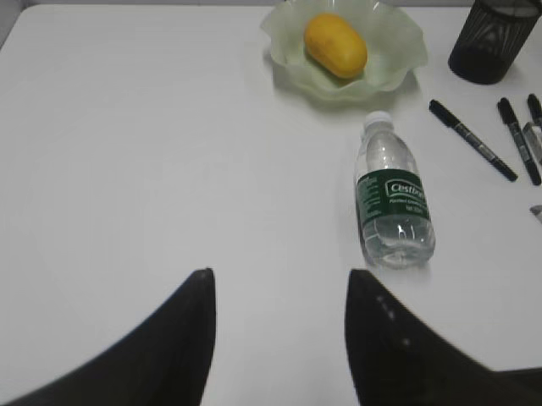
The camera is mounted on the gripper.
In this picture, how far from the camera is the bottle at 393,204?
36.4 cm
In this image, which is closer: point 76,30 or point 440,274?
Point 440,274
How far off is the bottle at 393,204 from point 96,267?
26.4 cm
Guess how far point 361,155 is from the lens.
42.2 cm
